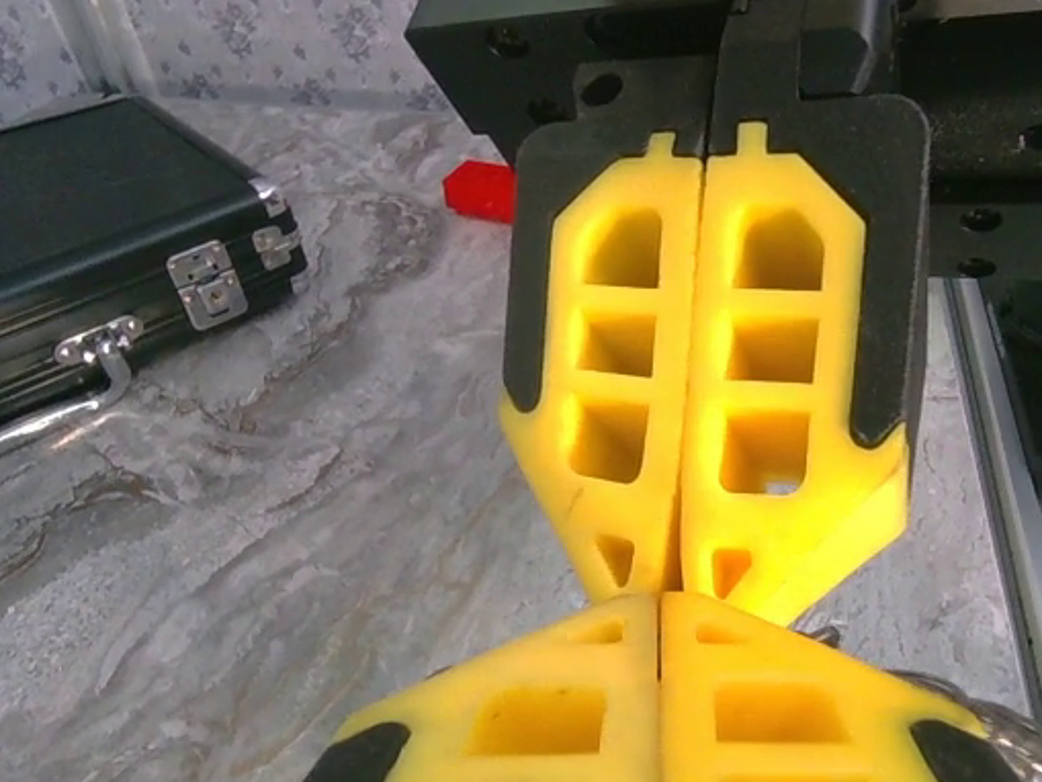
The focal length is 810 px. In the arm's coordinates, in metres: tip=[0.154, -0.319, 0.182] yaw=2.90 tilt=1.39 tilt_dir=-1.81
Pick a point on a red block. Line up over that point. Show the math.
Red block: at (480, 189)
Where the gripper would land: below the image
Gap right in the image ≈ -0.107 m
Gap up in the image ≈ 0.400 m
Image right, in the arm's axes = (cos(yaw), sin(yaw)) = (cos(2.90), sin(2.90)) = (-0.971, 0.239)
Image up, in the arm's axes = (-sin(yaw), cos(yaw)) = (-0.239, -0.971)
Move = gap right · image right + gap up · image up = -0.107 · (-0.971, 0.239) + 0.400 · (-0.239, -0.971) = (0.008, -0.414) m
Goal = tip + move = (0.154, -0.319) + (0.008, -0.414) = (0.162, -0.733) m
Distance to move = √(0.008² + (-0.414)²) = 0.414 m
Lined up before the move (within 0.02 m)? 0.414 ≥ 0.02, so no
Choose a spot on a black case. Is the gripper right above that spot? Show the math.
Black case: at (121, 220)
Where the gripper would land: below the image
Gap right in the image ≈ -0.249 m
Gap up in the image ≈ 0.280 m
Image right, in the arm's axes = (cos(yaw), sin(yaw)) = (cos(2.90), sin(2.90)) = (-0.971, 0.239)
Image up, in the arm's axes = (-sin(yaw), cos(yaw)) = (-0.239, -0.971)
Move = gap right · image right + gap up · image up = -0.249 · (-0.971, 0.239) + 0.280 · (-0.239, -0.971) = (0.175, -0.331) m
Goal = tip + move = (0.154, -0.319) + (0.175, -0.331) = (0.329, -0.650) m
Distance to move = √(0.175² + (-0.331)²) = 0.374 m
Lined up (within 0.02 m)? 0.374 ≥ 0.02, so no
